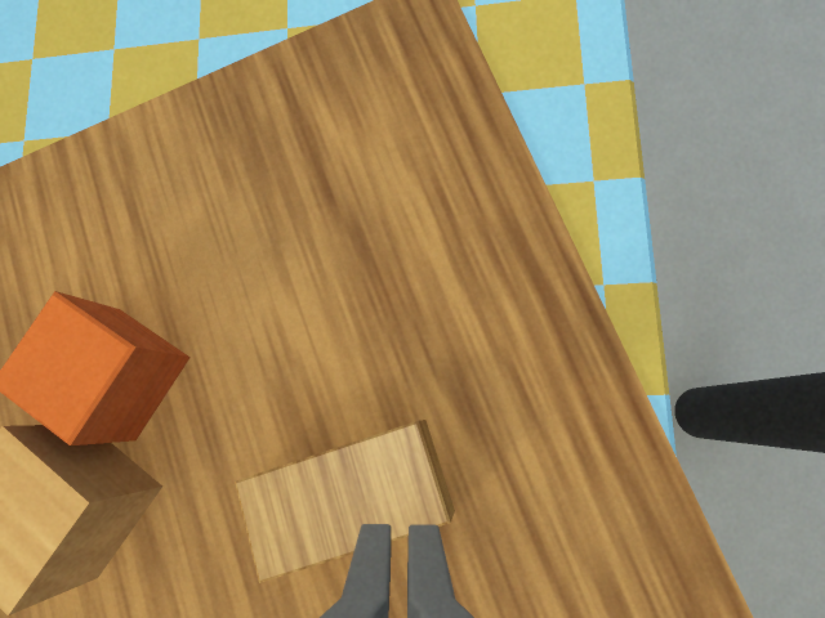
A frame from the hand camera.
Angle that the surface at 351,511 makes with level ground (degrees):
0
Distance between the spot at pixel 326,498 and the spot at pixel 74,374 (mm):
86
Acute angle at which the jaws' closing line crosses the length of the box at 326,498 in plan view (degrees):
19
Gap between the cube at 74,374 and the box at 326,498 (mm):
46
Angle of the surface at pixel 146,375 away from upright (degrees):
0
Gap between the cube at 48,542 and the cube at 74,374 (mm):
6
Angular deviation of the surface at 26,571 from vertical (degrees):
90
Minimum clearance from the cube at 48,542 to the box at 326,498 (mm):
36
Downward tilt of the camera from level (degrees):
77
